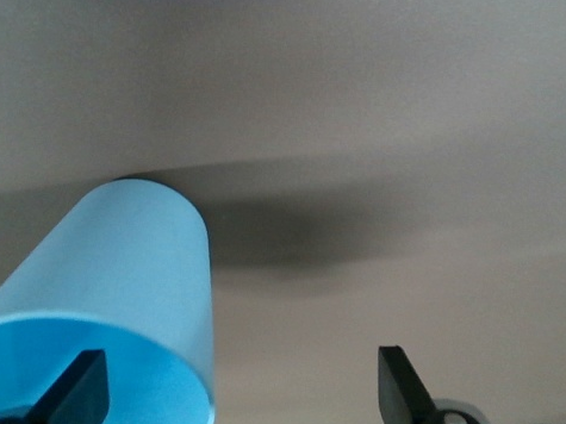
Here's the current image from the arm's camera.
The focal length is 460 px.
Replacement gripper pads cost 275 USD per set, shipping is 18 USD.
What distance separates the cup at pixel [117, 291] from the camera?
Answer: 12.9 cm
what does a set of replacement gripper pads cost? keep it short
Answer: 275 USD
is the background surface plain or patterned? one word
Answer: Plain
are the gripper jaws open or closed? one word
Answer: Open
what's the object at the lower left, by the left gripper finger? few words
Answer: a light blue cup
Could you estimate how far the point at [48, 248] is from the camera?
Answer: 14.9 cm
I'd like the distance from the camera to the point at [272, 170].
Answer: 18.7 cm
